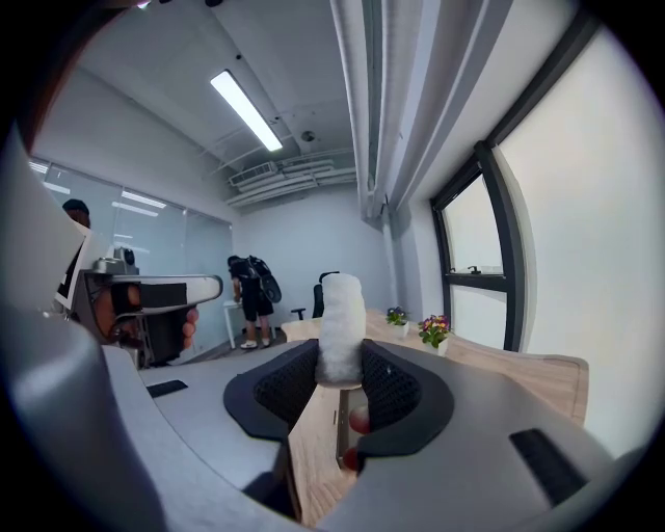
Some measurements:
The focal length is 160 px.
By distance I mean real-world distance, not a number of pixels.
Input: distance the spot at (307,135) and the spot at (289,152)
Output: 3.0 feet
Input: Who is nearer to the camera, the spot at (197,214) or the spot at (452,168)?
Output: the spot at (452,168)
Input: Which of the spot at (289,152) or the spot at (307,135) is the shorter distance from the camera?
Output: the spot at (307,135)
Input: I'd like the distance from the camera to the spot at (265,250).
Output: 9.7 feet
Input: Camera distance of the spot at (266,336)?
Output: 7.5 feet
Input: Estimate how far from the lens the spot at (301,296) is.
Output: 9.3 feet
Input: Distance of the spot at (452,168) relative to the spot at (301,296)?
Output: 9.2 feet
